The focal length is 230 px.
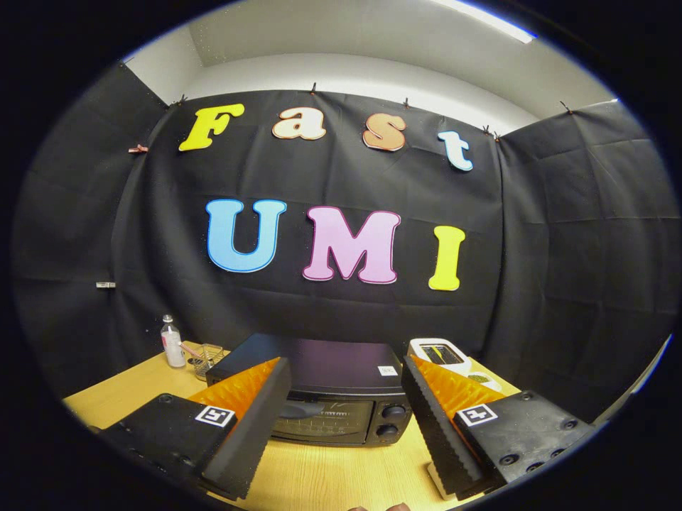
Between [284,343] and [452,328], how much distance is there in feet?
2.576

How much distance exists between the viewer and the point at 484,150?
1.006 meters

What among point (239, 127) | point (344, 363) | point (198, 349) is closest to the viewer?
point (344, 363)

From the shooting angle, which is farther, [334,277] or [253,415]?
[334,277]

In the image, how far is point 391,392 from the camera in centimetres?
27.0

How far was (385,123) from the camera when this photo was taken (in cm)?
93.2

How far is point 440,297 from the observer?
0.915 meters

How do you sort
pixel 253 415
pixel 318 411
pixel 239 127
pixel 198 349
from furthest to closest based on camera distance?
pixel 239 127 > pixel 198 349 > pixel 318 411 > pixel 253 415

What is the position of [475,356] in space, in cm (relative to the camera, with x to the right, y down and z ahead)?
(68.3, 58.2, 93.0)

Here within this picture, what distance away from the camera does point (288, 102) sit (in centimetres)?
87.2

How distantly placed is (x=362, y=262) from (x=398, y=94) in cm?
111.1

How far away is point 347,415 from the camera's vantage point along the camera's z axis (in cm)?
26.1

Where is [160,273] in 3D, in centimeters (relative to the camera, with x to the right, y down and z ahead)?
(-72.2, 7.3, 72.6)

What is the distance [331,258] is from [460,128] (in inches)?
43.88

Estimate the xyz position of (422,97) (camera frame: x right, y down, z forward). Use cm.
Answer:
(46.9, -108.2, 100.1)

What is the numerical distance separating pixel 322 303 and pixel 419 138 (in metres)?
0.984

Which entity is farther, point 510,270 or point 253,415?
point 510,270

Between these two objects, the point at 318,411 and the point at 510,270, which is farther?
the point at 510,270

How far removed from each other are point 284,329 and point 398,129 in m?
1.132

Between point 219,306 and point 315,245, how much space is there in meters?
0.459

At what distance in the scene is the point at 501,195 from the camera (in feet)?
3.287

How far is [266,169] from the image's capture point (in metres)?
0.848

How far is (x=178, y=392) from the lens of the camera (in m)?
0.373
